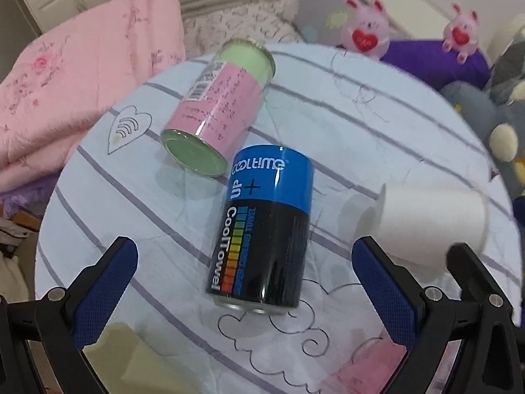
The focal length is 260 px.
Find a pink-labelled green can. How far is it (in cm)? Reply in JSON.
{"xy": [202, 135], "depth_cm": 19.7}
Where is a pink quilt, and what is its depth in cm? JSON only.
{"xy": [81, 66], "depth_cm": 71.1}
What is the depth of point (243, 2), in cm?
161.7
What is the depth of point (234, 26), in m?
1.154
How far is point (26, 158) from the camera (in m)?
0.640
